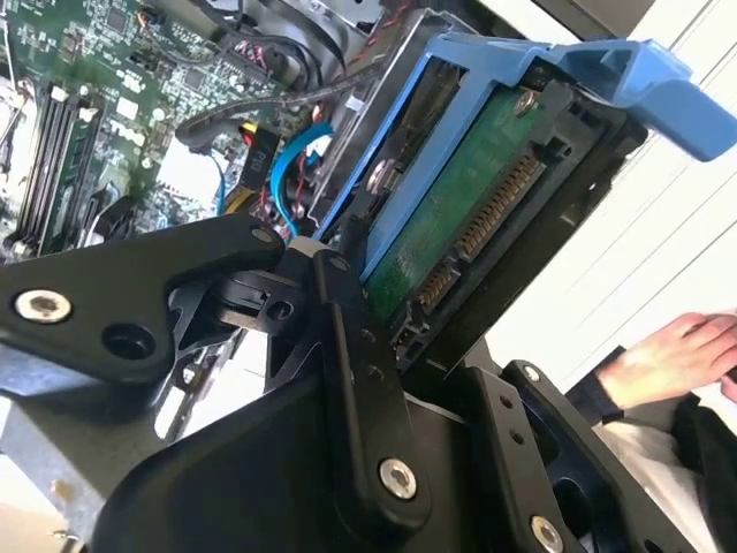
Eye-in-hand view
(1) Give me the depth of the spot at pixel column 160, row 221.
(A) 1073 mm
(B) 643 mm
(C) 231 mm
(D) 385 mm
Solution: (D)
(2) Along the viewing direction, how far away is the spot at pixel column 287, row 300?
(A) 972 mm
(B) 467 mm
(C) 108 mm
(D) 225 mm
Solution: (C)
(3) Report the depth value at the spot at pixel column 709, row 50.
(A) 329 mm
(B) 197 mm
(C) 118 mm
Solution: (A)
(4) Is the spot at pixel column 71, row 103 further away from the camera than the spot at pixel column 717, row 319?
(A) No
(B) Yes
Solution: (A)
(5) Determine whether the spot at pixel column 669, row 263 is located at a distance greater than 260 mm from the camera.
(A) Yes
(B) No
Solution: (A)
